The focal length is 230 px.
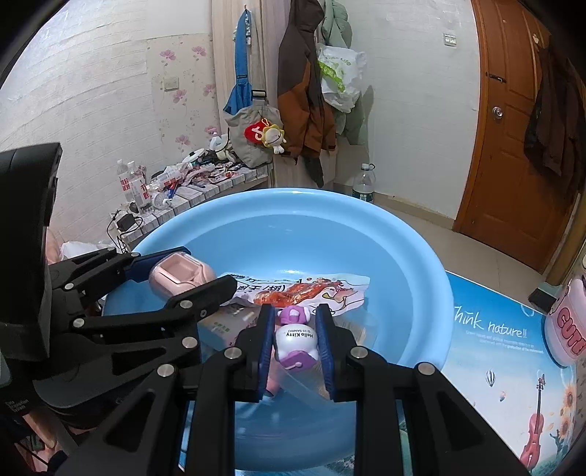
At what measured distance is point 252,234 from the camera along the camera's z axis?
0.251 metres

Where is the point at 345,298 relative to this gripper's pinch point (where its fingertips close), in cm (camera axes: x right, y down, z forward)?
(3.2, -0.6, 1.1)

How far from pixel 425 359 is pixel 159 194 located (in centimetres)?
90.8

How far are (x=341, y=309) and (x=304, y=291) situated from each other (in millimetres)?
36

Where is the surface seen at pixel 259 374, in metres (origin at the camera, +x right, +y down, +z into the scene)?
(-0.012, 0.044, 0.071)

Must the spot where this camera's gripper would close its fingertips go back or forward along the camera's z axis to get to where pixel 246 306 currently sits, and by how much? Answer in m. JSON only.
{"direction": "forward", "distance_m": 0.043}

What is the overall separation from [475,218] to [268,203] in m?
1.527

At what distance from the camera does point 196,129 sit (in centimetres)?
106.2

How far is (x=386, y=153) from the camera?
1345mm

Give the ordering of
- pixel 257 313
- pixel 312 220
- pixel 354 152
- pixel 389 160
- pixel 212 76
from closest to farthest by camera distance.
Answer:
pixel 257 313 → pixel 312 220 → pixel 212 76 → pixel 389 160 → pixel 354 152

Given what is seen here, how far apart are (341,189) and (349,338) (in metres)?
1.738

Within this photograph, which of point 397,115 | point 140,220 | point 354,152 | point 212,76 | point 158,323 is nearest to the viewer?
point 158,323

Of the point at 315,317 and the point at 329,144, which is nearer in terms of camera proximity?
the point at 315,317

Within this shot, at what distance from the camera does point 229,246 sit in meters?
0.244

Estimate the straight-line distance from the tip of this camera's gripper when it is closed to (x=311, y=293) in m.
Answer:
0.029

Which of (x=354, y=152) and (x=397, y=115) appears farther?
(x=354, y=152)

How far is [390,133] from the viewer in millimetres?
1247

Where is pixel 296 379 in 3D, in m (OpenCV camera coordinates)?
(0.002, 0.093, 0.144)

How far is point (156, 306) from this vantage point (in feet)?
0.527

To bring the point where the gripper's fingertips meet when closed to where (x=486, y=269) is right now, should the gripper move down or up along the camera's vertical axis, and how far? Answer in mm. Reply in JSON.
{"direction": "down", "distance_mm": 72}

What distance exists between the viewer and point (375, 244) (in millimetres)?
204

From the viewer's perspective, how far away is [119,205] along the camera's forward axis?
87.0 cm

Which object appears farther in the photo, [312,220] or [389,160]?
[389,160]

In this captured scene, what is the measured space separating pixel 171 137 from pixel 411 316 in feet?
4.248

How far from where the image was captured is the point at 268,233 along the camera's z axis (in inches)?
10.00

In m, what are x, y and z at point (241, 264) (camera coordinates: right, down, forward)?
(-0.061, 0.015, 0.254)

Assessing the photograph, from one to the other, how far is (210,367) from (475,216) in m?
1.641
